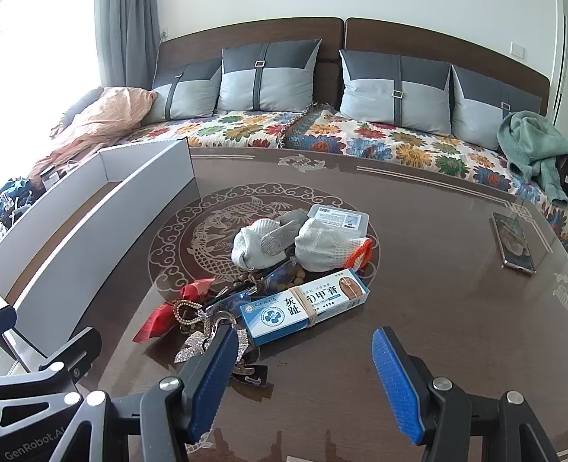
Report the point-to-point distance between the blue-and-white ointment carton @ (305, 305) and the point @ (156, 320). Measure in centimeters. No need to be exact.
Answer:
17 cm
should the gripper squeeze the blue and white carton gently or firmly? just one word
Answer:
gently
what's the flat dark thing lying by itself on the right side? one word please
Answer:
phone
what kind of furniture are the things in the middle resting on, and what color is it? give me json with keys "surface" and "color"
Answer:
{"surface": "table", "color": "brown"}
